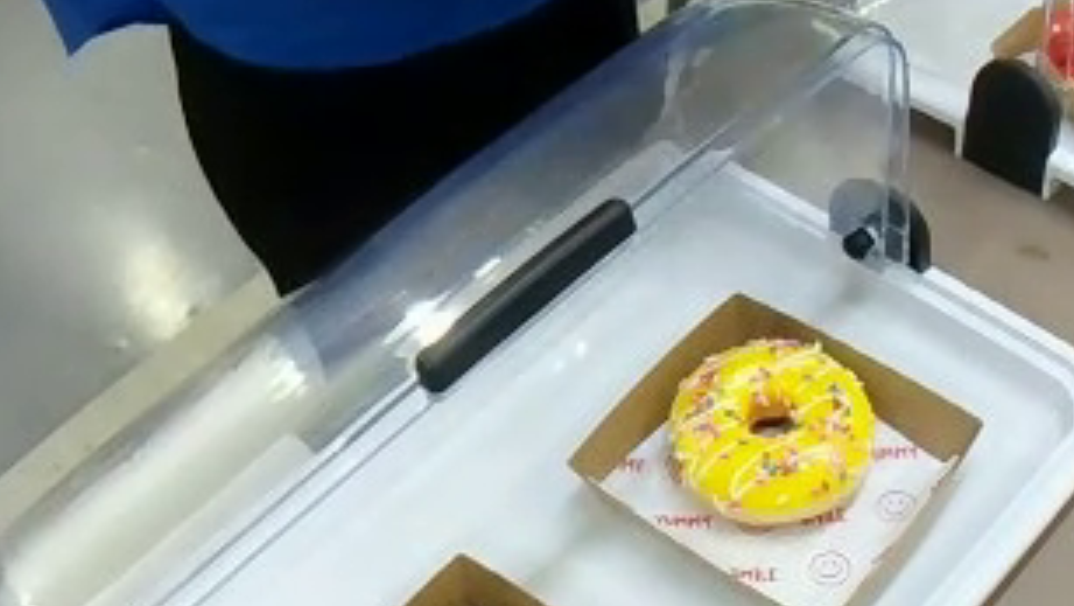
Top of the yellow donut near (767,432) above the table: 4 centimeters
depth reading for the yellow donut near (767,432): 58 centimeters
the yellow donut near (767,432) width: 9 centimeters
